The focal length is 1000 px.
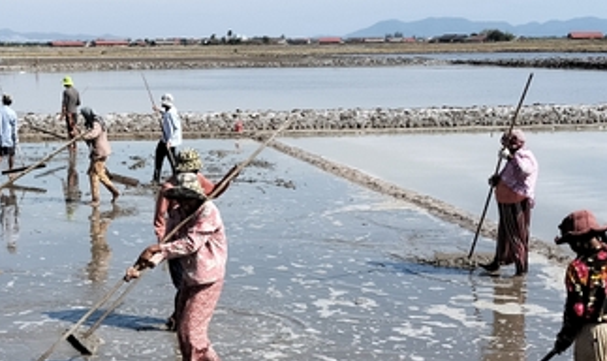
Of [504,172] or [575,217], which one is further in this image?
[504,172]

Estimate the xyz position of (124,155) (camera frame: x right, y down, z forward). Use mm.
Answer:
(-3501, -509, 19568)

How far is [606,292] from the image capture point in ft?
17.0

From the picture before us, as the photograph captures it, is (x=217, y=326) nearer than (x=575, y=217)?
No

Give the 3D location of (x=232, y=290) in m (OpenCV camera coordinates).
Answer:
(-0.64, 0.99, 9.04)

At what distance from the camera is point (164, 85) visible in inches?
1774

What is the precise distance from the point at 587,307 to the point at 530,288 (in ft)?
14.6

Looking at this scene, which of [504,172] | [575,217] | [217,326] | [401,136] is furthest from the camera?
[401,136]

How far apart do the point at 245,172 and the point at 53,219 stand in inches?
204

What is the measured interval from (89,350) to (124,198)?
24.6 ft

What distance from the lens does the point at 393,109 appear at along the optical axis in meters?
29.1

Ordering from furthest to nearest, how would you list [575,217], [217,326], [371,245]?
[371,245] → [217,326] → [575,217]

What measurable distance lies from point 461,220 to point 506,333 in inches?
186

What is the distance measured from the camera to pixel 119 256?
1025 centimetres

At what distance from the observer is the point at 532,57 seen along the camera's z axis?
7862 cm

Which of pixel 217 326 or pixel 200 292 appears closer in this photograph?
pixel 200 292

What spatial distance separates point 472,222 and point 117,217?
435 centimetres

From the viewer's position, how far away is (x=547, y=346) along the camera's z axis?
7.73m

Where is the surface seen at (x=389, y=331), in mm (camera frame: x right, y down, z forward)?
(661, 1187, 8028)

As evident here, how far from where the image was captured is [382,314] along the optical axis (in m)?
8.51

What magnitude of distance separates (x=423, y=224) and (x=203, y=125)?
12.5 metres

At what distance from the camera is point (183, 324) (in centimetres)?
617

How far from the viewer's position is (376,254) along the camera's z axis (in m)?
10.8
